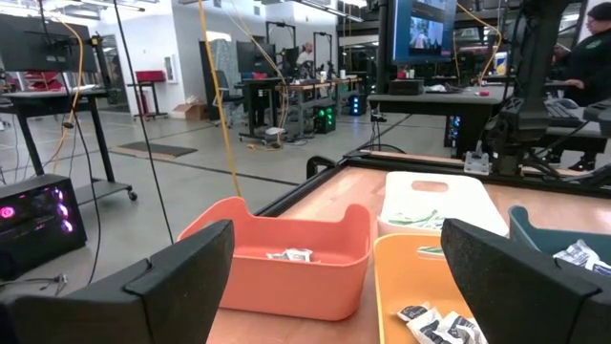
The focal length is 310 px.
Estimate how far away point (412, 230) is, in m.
0.364
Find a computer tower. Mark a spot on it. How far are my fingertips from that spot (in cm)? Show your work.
Where the fingertips would meet: pixel (336, 229), depth ≈ 11.0 cm
Computer tower: pixel (38, 215), depth ≈ 164.7 cm
Forward = object depth − fingertip depth = 164.7 − 11.0 = 153.7 cm
Right of the fingertips ≈ -146.2 cm
Down from the fingertips ≈ 20.0 cm
Straight-line distance = √(forward² + right² + down²) = √(153.7² + (-146.2)² + 20.0²) = 213.1 cm
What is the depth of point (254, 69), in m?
3.811
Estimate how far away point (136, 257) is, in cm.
169.2
